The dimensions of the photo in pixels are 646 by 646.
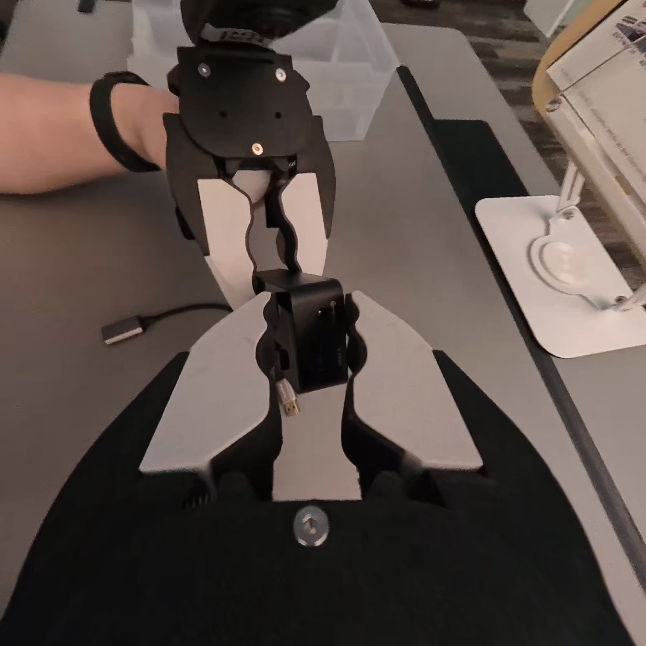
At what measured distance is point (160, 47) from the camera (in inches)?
16.36

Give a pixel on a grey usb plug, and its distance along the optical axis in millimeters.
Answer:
(122, 330), 270 millimeters

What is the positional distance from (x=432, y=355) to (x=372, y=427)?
0.111 feet

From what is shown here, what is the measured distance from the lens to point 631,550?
0.917 feet

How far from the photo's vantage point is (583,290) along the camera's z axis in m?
0.38

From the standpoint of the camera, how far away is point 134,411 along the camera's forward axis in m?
0.07

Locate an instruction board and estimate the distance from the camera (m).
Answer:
(619, 70), 0.249 m

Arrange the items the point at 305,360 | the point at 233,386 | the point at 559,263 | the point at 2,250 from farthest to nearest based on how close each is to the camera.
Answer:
1. the point at 559,263
2. the point at 2,250
3. the point at 305,360
4. the point at 233,386

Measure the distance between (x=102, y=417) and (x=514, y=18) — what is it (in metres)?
3.68

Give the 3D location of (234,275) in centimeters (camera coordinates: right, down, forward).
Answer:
(-5.2, -2.8, 17.4)

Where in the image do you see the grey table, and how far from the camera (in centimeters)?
[52, 265], 28.8 centimeters

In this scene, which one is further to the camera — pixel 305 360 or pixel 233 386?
pixel 305 360

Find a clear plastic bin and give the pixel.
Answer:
(345, 51)

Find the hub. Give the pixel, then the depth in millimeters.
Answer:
(314, 344), 130 millimeters

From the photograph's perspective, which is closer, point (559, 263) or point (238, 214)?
point (238, 214)

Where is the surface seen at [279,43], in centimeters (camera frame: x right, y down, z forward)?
(-6.7, -42.8, 44.7)

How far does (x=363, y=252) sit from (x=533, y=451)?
0.31 meters

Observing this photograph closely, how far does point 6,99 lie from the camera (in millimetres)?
231

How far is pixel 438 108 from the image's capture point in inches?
19.14

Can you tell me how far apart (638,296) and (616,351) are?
0.08 meters

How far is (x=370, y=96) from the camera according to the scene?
1.187ft

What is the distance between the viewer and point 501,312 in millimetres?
355
